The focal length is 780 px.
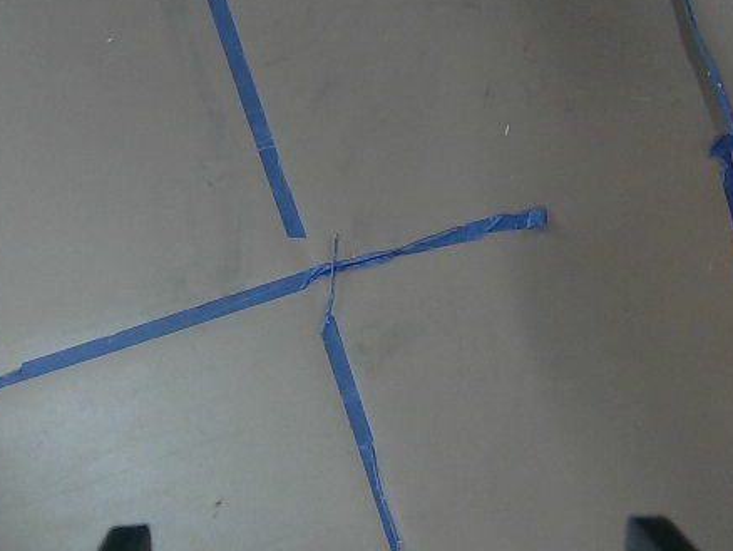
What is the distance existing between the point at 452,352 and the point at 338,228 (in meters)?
0.095

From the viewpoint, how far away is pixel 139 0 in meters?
0.411

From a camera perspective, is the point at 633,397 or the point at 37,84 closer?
the point at 37,84

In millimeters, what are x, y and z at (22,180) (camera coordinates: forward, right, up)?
(421, -191, 53)

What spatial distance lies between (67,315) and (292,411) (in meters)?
0.138

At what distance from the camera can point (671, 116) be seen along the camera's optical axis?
43.0 cm

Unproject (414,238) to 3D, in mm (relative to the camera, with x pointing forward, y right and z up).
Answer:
(433, 26, 21)

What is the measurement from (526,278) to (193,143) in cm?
19.9

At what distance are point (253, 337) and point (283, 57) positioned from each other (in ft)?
0.510

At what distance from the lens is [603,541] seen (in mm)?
460

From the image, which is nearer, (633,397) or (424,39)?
(424,39)

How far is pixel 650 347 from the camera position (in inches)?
17.56

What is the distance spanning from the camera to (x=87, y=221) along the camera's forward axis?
1.396ft

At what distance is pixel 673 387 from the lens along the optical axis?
0.449 m

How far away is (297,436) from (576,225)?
197 millimetres

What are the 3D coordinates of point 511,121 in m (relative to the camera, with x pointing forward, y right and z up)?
(0.427, 0.079, 0.084)

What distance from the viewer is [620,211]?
1.429ft

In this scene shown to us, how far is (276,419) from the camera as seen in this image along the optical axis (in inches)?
17.48

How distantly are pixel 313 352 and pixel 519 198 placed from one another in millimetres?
143

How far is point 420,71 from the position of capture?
42.2cm

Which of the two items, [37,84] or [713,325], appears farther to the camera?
[713,325]
